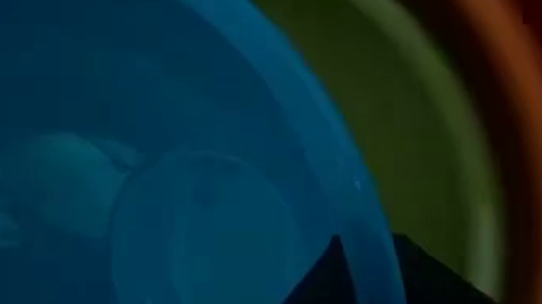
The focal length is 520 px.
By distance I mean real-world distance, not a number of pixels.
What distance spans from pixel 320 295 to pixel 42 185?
0.11m

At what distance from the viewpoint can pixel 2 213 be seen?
161mm

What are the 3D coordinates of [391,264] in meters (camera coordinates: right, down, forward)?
(0.018, 0.017, 0.078)

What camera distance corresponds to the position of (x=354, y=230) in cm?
8.1

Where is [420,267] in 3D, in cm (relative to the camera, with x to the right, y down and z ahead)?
(2.4, 1.9, 8.3)

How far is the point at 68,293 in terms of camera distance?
0.16 m

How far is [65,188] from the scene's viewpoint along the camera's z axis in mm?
160

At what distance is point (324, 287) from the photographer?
3.01 inches

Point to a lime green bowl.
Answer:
[422,111]

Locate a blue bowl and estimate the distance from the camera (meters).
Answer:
(78,176), 0.159 meters

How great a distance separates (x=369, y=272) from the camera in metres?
0.08

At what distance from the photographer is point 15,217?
0.16 metres

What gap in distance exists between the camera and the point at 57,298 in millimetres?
161

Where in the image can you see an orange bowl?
(509, 79)
